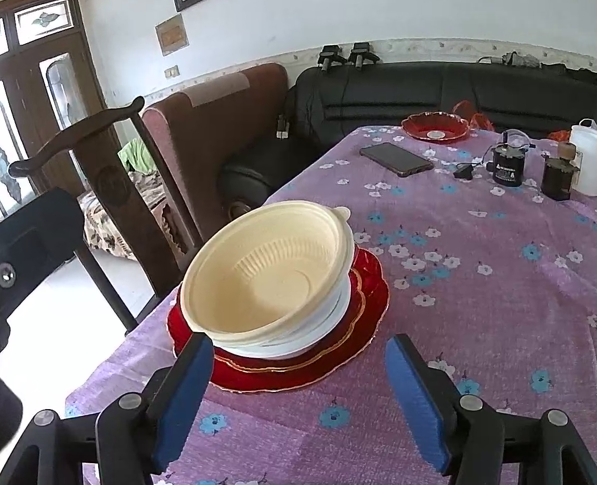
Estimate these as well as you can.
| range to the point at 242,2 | 164.4 centimeters. |
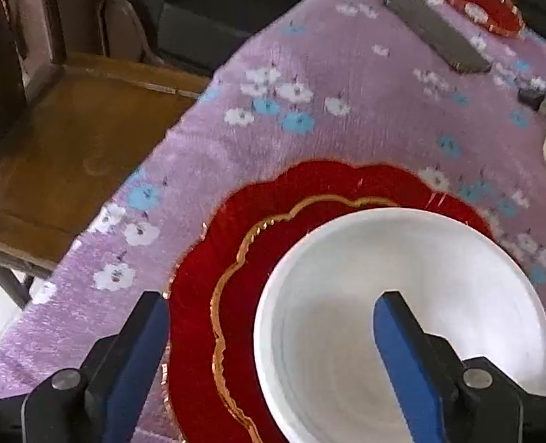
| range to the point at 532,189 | 32.0 centimeters. |
